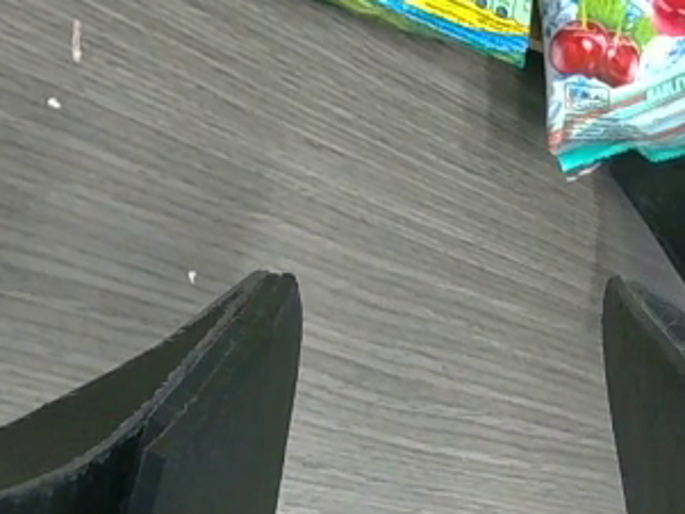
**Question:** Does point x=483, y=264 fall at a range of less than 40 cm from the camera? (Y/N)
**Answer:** Y.

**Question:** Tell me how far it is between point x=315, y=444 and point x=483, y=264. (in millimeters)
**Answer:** 83

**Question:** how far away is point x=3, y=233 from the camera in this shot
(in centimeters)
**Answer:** 22.1

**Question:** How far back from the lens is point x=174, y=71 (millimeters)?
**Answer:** 246

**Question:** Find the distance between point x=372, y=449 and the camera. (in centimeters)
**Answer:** 26.9

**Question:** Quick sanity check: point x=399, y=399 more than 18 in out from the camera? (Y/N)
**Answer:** N.

